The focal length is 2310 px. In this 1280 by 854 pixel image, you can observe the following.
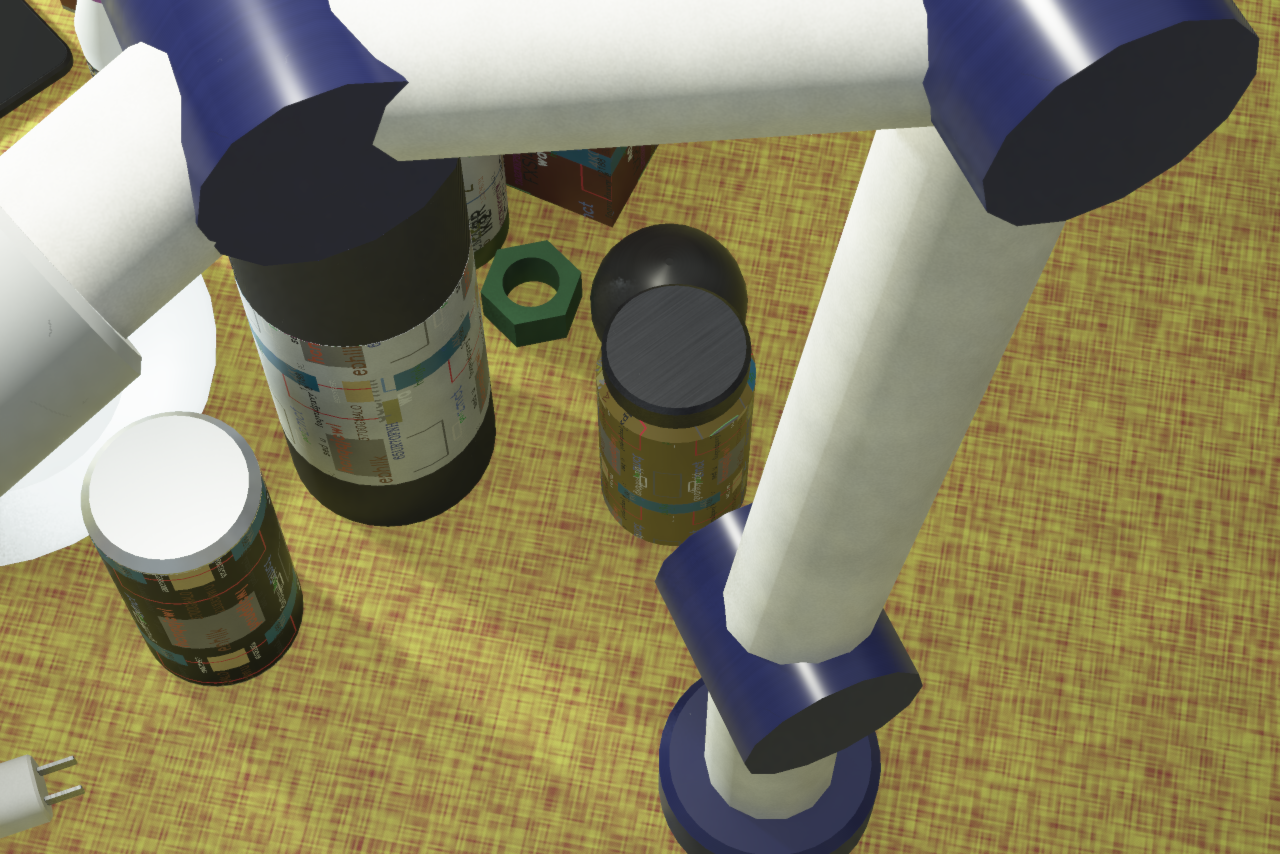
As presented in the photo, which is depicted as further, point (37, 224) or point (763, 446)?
point (763, 446)

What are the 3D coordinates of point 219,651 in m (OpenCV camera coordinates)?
(-0.164, 0.087, 0.897)

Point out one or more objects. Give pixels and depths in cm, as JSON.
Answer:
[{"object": "nut", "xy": [529, 269], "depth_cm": 101.0}, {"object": "can", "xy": [194, 546], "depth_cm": 82.8}]

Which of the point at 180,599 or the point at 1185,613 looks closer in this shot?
the point at 180,599

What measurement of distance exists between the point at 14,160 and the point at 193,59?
0.048 metres

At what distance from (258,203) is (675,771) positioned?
41.1 centimetres

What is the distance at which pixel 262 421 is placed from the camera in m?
0.988

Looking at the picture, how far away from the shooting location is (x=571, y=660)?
3.076 feet

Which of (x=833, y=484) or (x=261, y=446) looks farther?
(x=261, y=446)

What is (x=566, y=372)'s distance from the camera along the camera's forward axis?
0.998 meters

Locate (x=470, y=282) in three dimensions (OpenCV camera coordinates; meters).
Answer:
(-0.063, -0.054, 0.856)

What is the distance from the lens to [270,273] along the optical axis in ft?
2.596

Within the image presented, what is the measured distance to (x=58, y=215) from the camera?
1.678 feet

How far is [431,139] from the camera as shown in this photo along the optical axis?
1.706 feet

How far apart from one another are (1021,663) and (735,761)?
0.165 m

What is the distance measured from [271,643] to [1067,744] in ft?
1.049

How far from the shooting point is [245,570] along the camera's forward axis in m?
0.853

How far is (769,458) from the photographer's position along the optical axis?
2.193 feet
